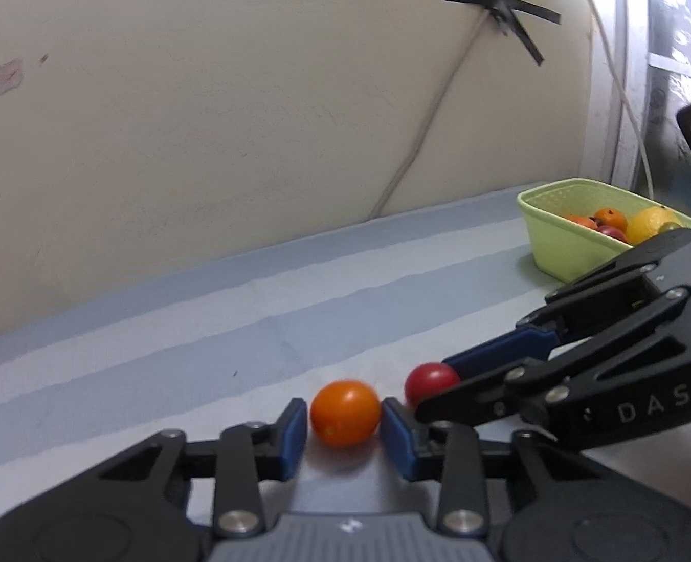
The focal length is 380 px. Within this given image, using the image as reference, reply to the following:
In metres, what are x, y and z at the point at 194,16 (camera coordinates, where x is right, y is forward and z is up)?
(-0.118, 0.231, 0.212)

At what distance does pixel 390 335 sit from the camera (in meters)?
0.212

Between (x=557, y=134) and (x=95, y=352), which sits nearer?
(x=95, y=352)

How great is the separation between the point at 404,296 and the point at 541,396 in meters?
0.151

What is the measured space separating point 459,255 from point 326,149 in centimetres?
15.5

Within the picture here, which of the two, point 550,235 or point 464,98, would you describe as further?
point 464,98

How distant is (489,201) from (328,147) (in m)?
0.209

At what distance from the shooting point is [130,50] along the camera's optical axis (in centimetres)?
22.0

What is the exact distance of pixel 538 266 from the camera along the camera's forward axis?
0.273 meters

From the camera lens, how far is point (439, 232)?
346mm

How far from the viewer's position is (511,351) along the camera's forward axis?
5.71 inches

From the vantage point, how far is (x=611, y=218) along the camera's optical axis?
0.944ft

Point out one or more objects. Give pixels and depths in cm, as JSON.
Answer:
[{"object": "light green basket", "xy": [572, 244], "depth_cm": 22.7}, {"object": "orange tomato", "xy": [344, 414], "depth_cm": 13.1}]

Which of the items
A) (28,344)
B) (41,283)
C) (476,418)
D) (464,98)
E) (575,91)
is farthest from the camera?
(575,91)

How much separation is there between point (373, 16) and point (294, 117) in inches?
5.03

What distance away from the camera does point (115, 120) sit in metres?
0.240

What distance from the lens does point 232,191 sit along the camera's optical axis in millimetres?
316

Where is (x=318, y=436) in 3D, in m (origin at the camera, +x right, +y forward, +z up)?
(-0.010, 0.138, -0.059)
